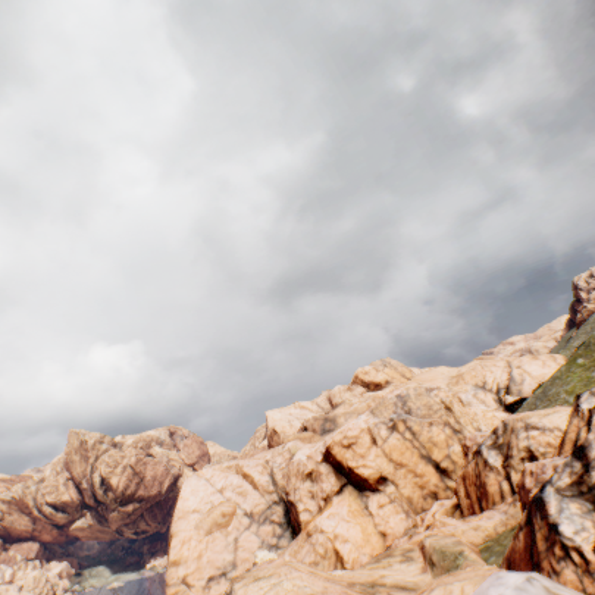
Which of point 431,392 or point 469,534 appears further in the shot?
point 431,392

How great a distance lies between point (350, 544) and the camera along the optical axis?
56.4 m

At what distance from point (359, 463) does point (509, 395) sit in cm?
3035

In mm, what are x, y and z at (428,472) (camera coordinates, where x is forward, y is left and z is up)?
(63125, -16872, -22851)

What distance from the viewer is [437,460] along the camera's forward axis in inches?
2507

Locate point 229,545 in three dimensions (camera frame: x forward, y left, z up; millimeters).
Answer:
(68184, 9792, -35307)

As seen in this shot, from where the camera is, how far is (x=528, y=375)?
80415 millimetres

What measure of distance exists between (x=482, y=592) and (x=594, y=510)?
1415 centimetres

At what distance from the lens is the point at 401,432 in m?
65.4

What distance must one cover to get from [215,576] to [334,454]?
75.9ft

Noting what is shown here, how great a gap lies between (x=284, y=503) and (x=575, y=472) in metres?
59.1

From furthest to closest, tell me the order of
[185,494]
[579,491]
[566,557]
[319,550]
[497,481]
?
[185,494], [319,550], [497,481], [579,491], [566,557]

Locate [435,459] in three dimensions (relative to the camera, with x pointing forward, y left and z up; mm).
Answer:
(63721, -18013, -21342)

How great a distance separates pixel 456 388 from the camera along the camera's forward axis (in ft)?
256

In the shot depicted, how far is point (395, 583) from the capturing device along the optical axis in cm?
3079

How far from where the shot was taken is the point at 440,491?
6230cm

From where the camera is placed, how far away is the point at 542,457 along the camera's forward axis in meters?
40.6

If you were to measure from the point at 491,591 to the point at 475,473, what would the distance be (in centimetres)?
4569

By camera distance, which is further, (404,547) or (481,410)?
(481,410)

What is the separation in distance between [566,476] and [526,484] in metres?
6.45

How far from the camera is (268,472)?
7411 centimetres

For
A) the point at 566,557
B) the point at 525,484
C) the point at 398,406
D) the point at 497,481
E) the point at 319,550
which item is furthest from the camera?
the point at 398,406

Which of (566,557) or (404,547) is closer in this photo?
(566,557)
